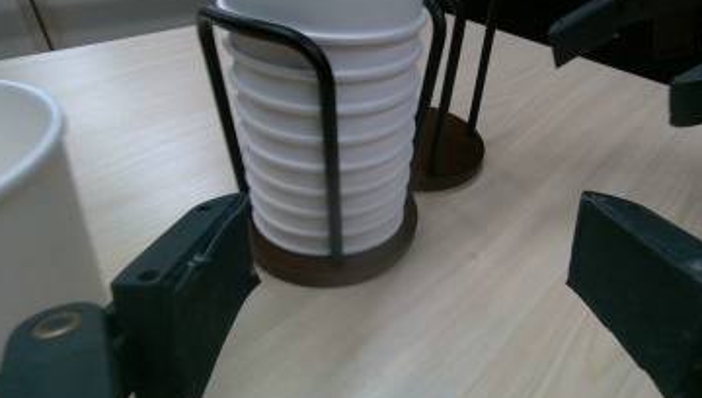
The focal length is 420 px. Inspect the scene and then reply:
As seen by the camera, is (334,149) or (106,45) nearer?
(334,149)

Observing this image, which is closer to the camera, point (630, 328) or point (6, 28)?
point (630, 328)

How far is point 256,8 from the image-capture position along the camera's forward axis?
0.495ft

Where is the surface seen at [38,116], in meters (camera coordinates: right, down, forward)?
(-0.100, -0.027, 0.139)

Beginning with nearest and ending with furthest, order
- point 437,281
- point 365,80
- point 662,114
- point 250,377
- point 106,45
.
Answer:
1. point 365,80
2. point 250,377
3. point 437,281
4. point 662,114
5. point 106,45

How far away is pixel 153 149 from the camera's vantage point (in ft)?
1.021

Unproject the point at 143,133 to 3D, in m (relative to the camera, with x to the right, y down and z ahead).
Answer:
(-0.156, -0.050, 0.325)

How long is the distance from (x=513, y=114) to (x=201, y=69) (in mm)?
304

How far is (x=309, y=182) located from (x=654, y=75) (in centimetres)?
54.9

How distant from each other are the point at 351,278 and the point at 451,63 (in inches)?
5.16

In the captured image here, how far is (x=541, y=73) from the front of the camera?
1.517 ft

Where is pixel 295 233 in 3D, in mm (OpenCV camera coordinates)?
(-27, 17, 213)

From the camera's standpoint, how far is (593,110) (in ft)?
1.310

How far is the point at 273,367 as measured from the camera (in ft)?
0.615

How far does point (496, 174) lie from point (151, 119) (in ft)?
0.894

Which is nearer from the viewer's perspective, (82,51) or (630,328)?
(630,328)

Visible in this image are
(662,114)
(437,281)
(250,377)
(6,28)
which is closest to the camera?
(250,377)

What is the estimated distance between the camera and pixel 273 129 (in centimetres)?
17.8

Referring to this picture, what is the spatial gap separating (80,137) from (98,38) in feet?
4.281

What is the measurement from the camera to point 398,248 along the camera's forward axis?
231mm

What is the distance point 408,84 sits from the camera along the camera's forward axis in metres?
0.181

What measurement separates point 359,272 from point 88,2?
1.492 meters

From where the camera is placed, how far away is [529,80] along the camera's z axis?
44.6 cm
